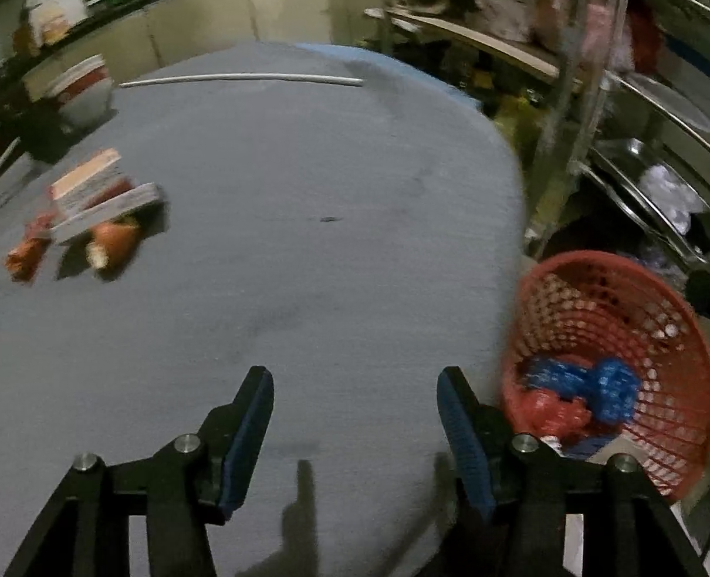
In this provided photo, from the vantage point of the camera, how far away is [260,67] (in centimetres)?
46.7

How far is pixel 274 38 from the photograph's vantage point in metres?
1.241

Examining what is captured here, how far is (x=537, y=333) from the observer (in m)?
0.345

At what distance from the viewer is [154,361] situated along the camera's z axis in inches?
7.62

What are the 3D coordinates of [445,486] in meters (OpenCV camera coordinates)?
(0.044, 0.097, 0.153)

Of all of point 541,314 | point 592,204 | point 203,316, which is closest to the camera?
point 203,316

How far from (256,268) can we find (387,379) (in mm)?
112

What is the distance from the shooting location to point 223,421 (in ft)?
0.294

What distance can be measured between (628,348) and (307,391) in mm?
350

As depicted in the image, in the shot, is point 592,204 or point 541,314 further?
point 592,204

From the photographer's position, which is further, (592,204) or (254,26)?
(254,26)

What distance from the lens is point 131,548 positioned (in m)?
0.126

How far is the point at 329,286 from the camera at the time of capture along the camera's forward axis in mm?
218

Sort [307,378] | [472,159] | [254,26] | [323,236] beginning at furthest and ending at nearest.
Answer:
[254,26], [472,159], [323,236], [307,378]

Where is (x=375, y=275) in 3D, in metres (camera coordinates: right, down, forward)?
(0.013, -0.008, 0.220)

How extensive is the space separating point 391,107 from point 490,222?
7.49 inches

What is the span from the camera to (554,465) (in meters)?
0.066

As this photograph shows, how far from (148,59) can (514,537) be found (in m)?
1.679

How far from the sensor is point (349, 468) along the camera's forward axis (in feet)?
0.510

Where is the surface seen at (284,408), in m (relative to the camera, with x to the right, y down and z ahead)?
(-0.036, 0.062, 0.175)

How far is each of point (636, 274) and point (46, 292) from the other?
0.555 m

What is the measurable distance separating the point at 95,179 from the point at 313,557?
1.093 ft

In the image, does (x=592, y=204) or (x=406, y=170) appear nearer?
(x=406, y=170)
